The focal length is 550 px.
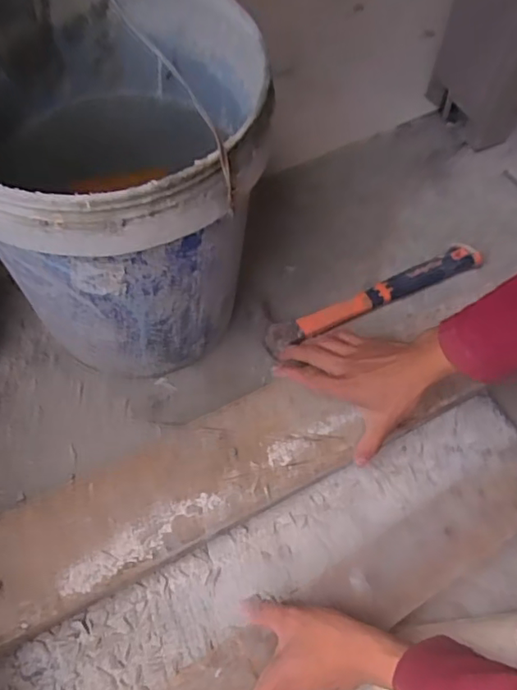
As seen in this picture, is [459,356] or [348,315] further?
[348,315]

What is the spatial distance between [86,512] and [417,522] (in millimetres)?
336

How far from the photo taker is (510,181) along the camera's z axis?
905mm

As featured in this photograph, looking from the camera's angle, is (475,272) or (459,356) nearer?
(459,356)

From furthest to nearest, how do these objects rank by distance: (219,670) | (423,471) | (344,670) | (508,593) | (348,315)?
1. (348,315)
2. (423,471)
3. (508,593)
4. (219,670)
5. (344,670)

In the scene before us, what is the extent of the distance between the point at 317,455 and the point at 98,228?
31.7 cm

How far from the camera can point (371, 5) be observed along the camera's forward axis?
116.0 cm

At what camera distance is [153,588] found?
54.7cm

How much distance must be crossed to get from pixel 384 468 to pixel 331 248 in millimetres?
344

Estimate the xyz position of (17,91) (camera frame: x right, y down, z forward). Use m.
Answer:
(-0.246, -0.250, 0.608)

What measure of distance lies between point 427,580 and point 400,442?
0.17m

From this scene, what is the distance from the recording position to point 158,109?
26.63 inches

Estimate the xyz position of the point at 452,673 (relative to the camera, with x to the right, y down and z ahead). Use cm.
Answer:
(14.2, 24.2, 37.5)

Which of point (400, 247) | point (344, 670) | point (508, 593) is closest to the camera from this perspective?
point (344, 670)

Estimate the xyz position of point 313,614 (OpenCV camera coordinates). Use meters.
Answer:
(0.047, 0.234, 0.447)

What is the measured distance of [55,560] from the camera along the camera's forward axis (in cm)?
51.5

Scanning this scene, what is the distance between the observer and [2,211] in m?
0.42

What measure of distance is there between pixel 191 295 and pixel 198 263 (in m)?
0.05

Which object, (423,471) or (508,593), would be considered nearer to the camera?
(508,593)

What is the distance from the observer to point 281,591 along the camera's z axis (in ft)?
1.81

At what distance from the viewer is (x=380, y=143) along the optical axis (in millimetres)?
938

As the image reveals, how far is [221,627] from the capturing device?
20.84 inches

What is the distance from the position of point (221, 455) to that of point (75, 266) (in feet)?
0.79
